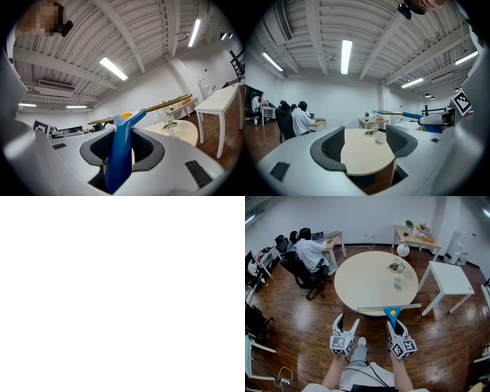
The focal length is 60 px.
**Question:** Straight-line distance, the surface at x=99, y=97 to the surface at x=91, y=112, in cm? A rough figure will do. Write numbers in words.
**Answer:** One hundred sixty-seven centimetres

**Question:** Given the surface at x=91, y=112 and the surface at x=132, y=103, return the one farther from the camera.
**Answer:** The surface at x=91, y=112

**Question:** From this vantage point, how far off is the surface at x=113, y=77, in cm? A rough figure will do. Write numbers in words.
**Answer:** Two hundred sixty-nine centimetres

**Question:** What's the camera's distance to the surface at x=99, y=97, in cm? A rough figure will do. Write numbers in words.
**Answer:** Three hundred eighty centimetres

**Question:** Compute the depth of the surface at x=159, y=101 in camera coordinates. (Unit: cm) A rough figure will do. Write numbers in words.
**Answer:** Two hundred twenty-eight centimetres

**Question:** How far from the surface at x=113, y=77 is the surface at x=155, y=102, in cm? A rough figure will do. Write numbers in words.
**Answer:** Two hundred twenty-four centimetres

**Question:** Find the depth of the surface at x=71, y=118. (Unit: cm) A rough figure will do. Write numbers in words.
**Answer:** Three hundred twenty centimetres

